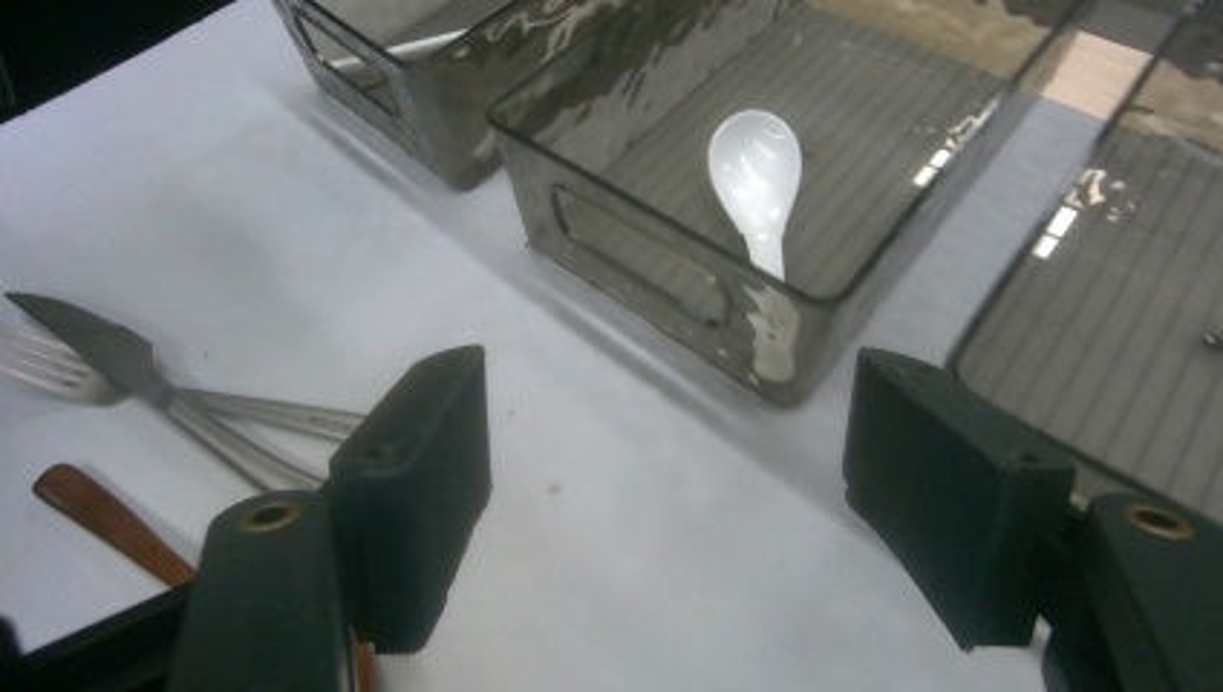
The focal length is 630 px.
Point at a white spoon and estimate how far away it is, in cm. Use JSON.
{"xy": [754, 145], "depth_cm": 29.4}
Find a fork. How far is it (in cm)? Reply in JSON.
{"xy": [38, 358], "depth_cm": 28.2}
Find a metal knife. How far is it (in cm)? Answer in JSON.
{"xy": [108, 344], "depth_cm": 28.3}
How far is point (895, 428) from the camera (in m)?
0.087
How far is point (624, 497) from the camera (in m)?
0.236
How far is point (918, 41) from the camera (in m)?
0.352
